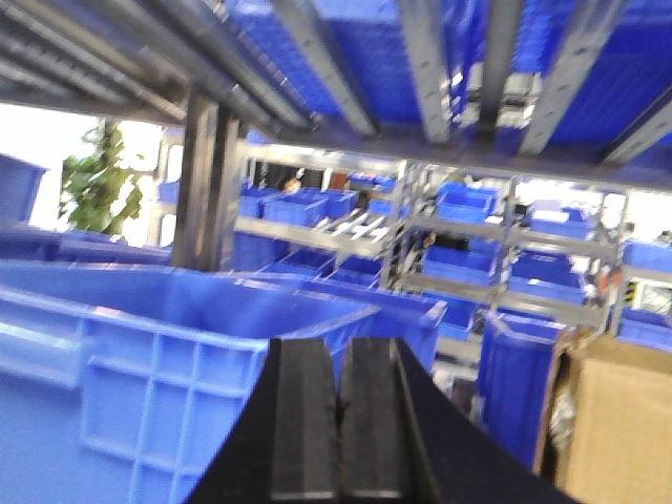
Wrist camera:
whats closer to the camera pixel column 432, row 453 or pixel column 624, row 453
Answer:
pixel column 432, row 453
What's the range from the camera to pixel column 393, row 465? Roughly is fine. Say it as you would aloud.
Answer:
eight centimetres
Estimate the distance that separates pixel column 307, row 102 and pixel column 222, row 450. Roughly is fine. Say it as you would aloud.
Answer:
one hundred three centimetres
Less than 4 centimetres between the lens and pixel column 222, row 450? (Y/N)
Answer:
N
